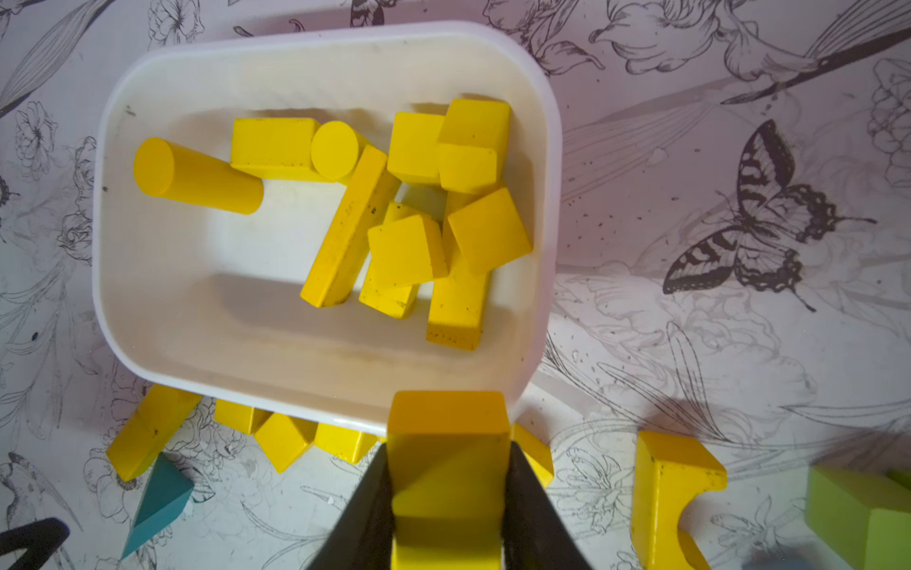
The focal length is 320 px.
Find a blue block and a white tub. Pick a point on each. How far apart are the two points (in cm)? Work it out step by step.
Blue block: at (169, 488), depth ≈ 24.2 cm
White tub: at (210, 325), depth ≈ 22.1 cm
Offset in the image plane ≈ 12.6 cm
Depth offset = 24.2 − 22.1 = 2.1 cm
Total distance = √(offset in the image plane² + depth offset²) = √(12.6² + 2.1²) = 12.8 cm
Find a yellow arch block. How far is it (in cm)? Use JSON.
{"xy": [678, 470], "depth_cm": 14.7}
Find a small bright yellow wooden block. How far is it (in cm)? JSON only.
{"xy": [472, 141], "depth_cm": 14.8}
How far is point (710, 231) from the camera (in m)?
0.166
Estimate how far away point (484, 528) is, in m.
0.084
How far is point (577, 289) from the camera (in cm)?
18.2
